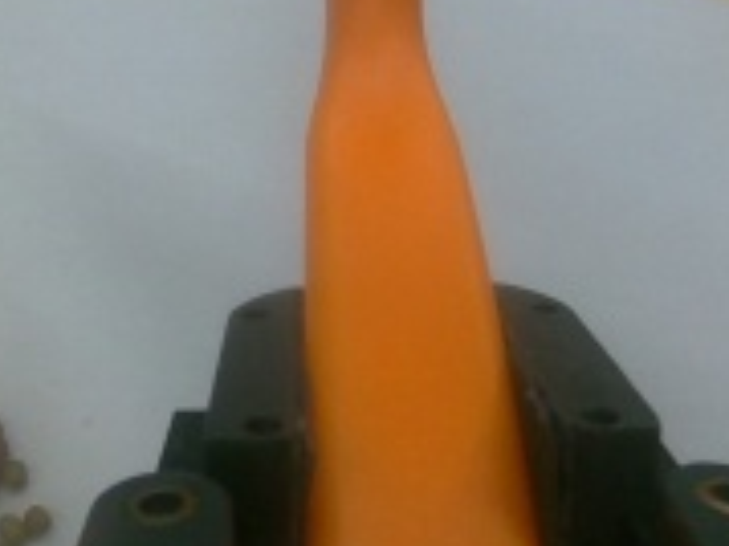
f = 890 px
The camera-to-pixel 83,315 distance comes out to 18 cm.
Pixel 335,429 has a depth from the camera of 9 cm.
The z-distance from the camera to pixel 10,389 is 16 cm.
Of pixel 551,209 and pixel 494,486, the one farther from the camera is pixel 551,209.
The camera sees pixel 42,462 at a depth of 15 cm.
